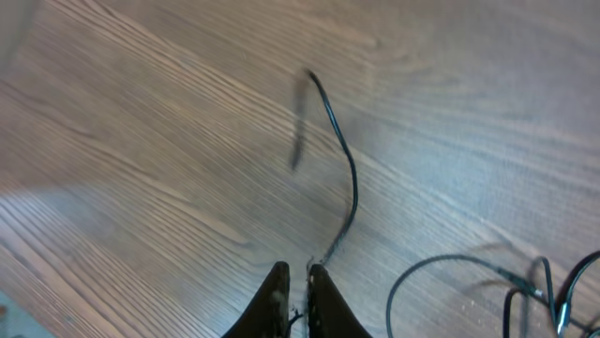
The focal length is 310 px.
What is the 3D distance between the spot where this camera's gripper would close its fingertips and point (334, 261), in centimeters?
27.1

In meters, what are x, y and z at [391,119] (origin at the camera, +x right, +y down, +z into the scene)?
(0.104, -0.057, 0.350)

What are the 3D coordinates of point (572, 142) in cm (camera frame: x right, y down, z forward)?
(28.5, -2.9, 31.7)

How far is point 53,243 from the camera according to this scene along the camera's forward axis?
42.0 cm

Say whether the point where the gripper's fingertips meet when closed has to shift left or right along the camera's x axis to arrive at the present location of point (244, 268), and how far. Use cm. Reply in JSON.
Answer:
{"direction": "left", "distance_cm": 6.8}

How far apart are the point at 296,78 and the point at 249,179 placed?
0.14m

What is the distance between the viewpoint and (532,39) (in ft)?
1.08

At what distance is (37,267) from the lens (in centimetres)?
42.3

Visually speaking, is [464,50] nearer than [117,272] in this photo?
Yes

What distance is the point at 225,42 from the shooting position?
39.1 cm

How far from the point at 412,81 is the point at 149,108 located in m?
0.34

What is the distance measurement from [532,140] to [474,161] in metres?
0.06

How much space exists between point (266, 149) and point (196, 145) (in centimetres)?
9.4

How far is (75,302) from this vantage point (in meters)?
0.41

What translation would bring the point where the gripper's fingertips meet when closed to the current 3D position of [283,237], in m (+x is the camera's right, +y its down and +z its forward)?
(-0.020, 0.047, 0.270)

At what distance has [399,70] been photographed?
351 millimetres

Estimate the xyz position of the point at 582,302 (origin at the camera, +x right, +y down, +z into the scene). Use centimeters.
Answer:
(28.7, 13.5, 30.8)

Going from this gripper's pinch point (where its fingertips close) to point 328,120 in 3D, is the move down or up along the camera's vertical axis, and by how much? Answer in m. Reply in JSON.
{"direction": "up", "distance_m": 0.092}

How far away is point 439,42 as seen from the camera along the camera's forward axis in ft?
1.13

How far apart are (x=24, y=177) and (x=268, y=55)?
39.3 cm

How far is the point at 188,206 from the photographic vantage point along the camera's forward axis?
0.39 metres

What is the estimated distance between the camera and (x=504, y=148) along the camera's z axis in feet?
1.07

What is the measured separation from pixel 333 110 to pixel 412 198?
0.446ft

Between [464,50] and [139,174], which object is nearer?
[464,50]
